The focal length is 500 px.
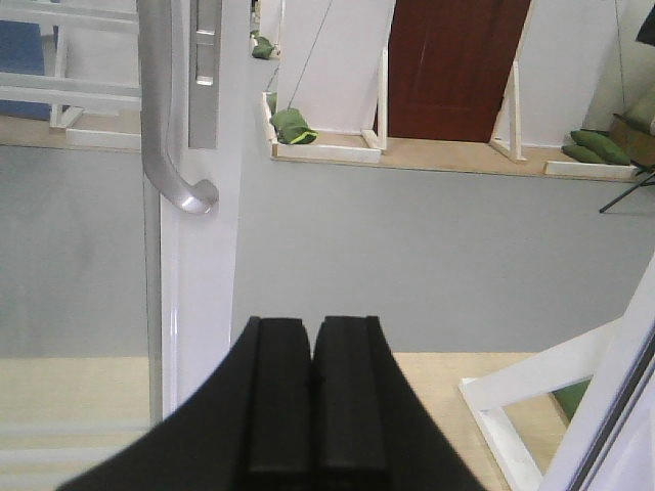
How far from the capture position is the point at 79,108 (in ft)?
1.492

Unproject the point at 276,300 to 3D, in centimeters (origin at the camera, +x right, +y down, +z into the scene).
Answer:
(-13.1, 25.5, 164.9)

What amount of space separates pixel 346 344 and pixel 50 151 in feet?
1.507

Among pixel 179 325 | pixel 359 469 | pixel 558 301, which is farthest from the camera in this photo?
pixel 558 301

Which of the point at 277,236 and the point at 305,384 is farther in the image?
the point at 277,236

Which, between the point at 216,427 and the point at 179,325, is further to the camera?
the point at 179,325

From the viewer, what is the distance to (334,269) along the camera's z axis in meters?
1.871

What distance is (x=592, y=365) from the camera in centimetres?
86.0

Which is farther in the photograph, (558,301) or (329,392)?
(558,301)

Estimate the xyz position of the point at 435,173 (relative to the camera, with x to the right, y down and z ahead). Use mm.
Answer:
(685, -283, 2926)

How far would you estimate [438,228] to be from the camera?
2.291 meters

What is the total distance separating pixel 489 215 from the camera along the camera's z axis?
98.12 inches

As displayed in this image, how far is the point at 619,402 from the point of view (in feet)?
2.484

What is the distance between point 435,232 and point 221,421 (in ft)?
7.363

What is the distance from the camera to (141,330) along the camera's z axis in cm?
57.7

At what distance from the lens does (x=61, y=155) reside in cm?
47.5

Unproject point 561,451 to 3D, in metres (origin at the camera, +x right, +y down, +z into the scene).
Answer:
(0.415, 0.391, 0.866)

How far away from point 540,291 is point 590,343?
3.636 ft

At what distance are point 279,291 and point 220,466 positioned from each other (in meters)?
1.649

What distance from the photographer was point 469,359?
57.00 inches

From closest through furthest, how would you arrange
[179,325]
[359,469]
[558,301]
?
[359,469] < [179,325] < [558,301]

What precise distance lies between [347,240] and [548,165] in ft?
5.729

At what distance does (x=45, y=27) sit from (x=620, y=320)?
815mm
